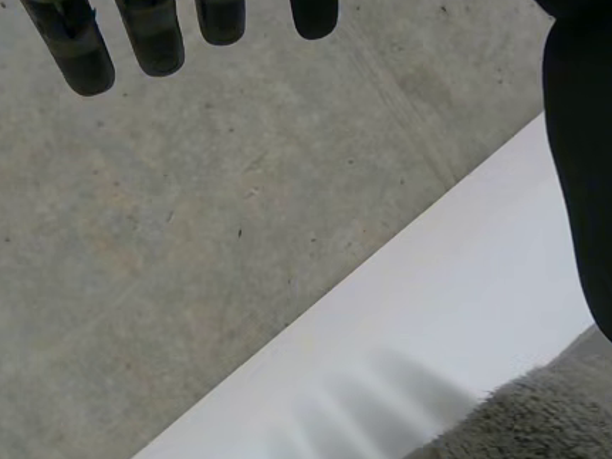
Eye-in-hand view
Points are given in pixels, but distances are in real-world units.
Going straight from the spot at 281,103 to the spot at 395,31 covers 14.0 centimetres.
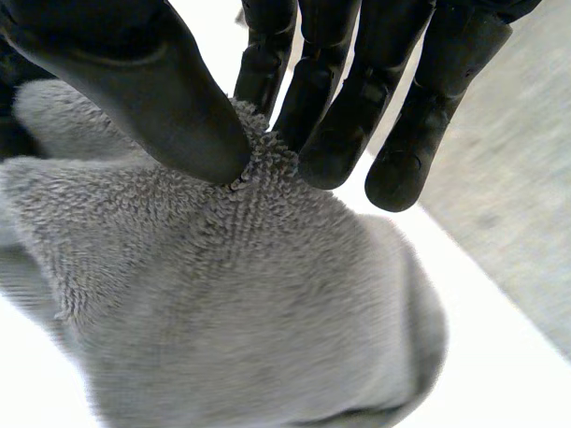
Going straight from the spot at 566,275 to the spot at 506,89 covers 30.6 centimetres.
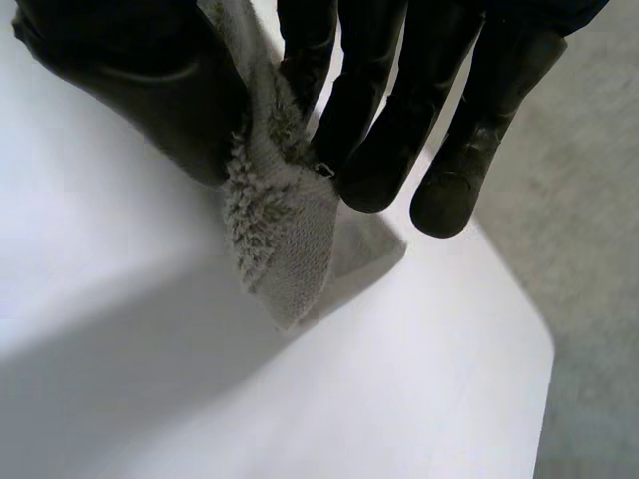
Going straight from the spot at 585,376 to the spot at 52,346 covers 74.9 centimetres.
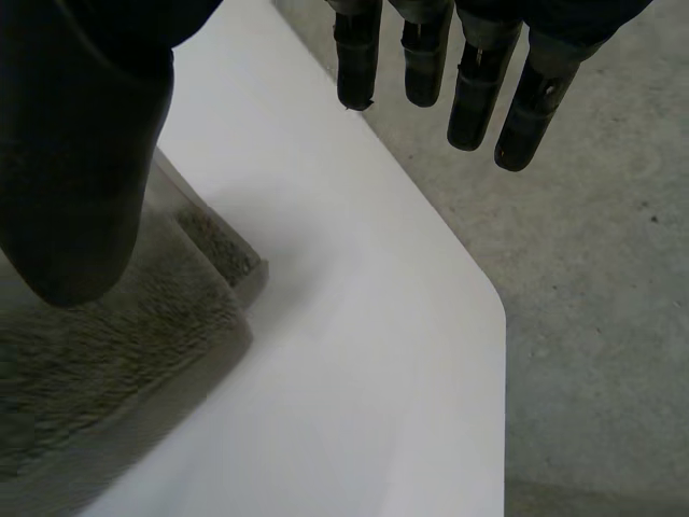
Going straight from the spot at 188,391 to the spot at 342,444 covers 9.7 centimetres.
